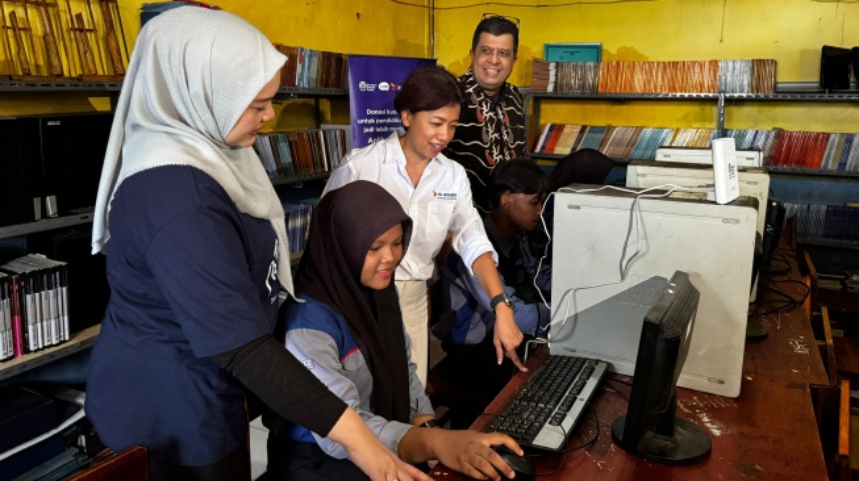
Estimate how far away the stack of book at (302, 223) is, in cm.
336.1
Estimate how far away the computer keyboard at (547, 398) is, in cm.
126.5
